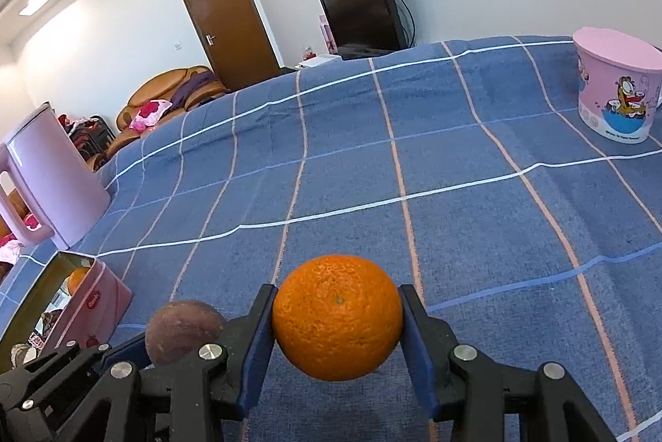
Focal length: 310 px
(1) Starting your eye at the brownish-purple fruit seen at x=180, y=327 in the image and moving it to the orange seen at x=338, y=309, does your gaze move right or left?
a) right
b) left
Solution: a
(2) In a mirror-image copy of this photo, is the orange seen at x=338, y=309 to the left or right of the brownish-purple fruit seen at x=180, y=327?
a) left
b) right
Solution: a
